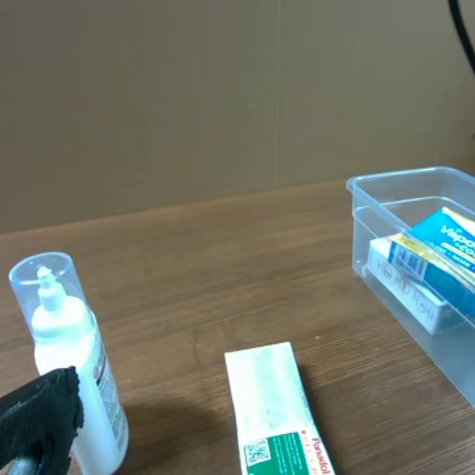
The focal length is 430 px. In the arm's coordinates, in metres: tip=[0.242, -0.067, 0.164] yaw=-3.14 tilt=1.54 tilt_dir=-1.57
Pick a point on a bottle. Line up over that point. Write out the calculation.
Bottle: pixel (42, 276)
Spot straight below the gripper: below the picture
Offset right in the picture ≈ -0.121 m
Offset up in the picture ≈ 0.106 m
Picture right, in the arm's axes = (cos(yaw), sin(yaw)) = (cos(-3.14), sin(-3.14)) = (-1.000, -0.002)
Picture up, in the arm's axes = (-sin(yaw), cos(yaw)) = (0.002, -1.000)
Move = offset right × picture right + offset up × picture up = -0.121 × (-1.000, -0.002) + 0.106 × (0.002, -1.000) = (0.121, -0.106) m
Target = tip + move = (0.242, -0.067) + (0.121, -0.106) = (0.363, -0.173) m
Length of the move = √(0.121² + (-0.106)²) = 0.161 m
Lined up to begin with (within 0.02 m)? 0.161 ≥ 0.02, so no
